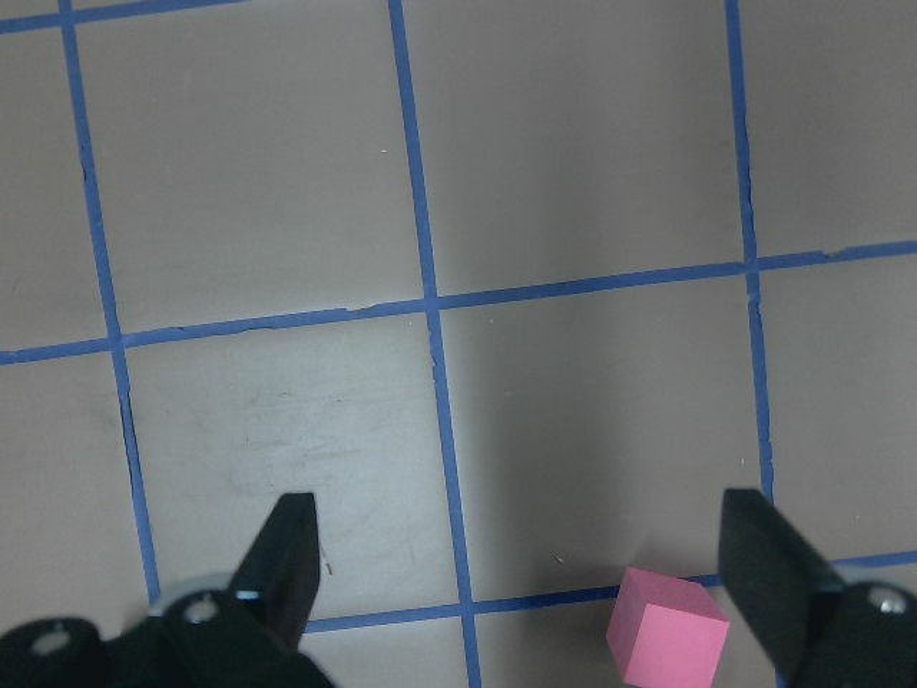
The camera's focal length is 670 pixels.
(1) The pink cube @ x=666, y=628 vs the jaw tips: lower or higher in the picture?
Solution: Lower.
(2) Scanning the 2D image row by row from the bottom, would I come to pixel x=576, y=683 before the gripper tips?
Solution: Yes.
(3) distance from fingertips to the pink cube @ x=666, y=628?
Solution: 0.353 meters.
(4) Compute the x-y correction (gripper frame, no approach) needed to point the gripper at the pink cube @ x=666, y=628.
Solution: Right: 0.116 meters and down: 0.212 meters.
